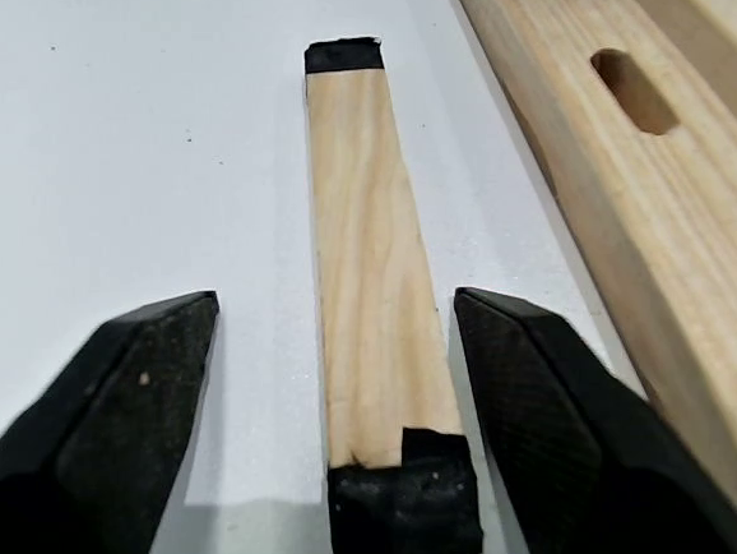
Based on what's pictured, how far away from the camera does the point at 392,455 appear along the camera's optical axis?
0.07m

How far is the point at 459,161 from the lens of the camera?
0.13 m

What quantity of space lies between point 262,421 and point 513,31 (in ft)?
0.47

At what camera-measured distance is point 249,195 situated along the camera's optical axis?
12.1 centimetres

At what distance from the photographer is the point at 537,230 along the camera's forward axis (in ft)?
0.38

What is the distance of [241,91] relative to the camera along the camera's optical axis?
14.4 centimetres

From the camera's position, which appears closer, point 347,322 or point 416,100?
point 347,322

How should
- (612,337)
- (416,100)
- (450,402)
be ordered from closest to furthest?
(450,402)
(612,337)
(416,100)

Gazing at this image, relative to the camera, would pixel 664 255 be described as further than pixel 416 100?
No

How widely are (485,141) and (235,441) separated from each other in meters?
0.12

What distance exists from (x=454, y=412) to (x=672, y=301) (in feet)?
0.17

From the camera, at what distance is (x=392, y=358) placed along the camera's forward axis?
8.4 centimetres

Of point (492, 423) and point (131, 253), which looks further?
point (131, 253)

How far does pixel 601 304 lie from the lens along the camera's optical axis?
0.10 m

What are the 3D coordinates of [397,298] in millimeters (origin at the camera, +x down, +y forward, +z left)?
(5, 90, -7)

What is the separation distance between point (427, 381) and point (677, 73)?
0.404 ft

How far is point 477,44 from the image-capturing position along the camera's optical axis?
0.15 m

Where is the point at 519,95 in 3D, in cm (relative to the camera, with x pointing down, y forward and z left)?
(-6.0, 13.3, -5.0)

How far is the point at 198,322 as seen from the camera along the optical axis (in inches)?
3.19

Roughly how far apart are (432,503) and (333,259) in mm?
56

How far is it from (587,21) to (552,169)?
0.06 meters

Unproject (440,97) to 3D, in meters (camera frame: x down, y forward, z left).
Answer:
(-0.064, 0.141, -0.026)

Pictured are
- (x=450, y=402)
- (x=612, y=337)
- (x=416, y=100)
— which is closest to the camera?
(x=450, y=402)
